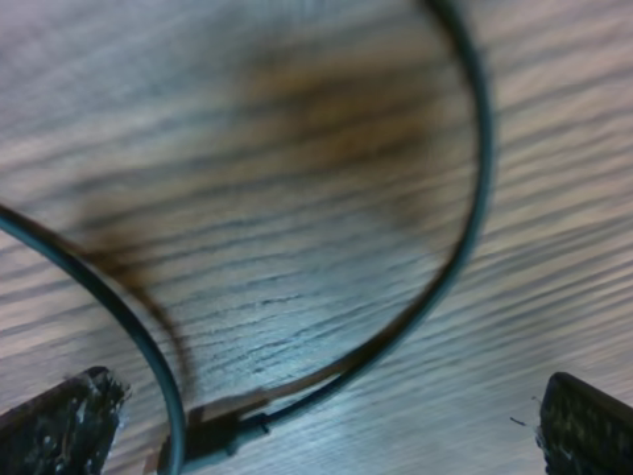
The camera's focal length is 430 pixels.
(1) please estimate depth for point (331, 93)
Give it in millimetres.
Solution: About 100 millimeters from the camera.
(2) Depth reading at point (121, 152), in millimetres?
Solution: Approximately 102 millimeters.
(3) quick check: point (186, 63) or point (41, 352) closer to cam?
Solution: The closer one is point (186, 63).
(4) what is distance of point (489, 143) to the camera
Give it in millimetres.
Solution: Approximately 106 millimeters.
(5) Camera distance of point (257, 293), in millimetres?
Solution: Estimated at 119 millimeters.
